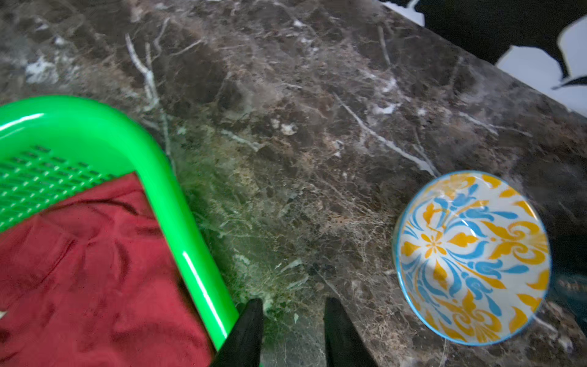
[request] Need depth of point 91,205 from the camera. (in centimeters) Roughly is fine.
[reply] 19 cm
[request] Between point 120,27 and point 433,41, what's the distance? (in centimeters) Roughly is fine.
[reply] 35 cm
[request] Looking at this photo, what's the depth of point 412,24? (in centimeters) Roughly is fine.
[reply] 23 cm
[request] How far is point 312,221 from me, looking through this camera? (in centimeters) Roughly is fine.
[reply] 21 cm
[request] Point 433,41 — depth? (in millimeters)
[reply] 226 mm
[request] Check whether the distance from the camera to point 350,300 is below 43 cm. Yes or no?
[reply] yes
